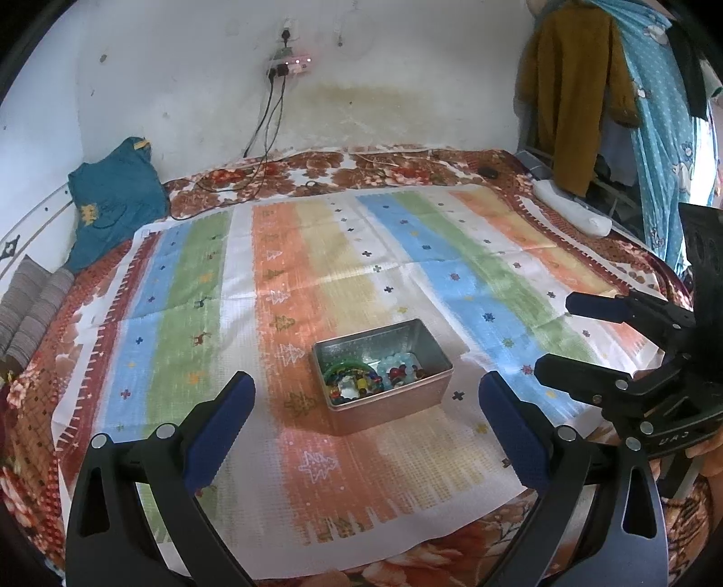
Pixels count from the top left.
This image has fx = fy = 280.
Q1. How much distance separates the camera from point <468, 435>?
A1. 11.0 inches from the camera.

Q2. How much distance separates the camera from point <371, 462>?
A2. 10.3 inches from the camera.

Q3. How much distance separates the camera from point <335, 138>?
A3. 39.5 inches from the camera.

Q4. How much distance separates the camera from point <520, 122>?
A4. 43.3 inches from the camera.

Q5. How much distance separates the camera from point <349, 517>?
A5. 8.0 inches from the camera.

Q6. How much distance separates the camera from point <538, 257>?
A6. 24.5 inches from the camera.

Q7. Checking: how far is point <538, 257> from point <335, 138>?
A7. Roughly 34.7 inches in a straight line.

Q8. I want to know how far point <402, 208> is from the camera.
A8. 30.3 inches.

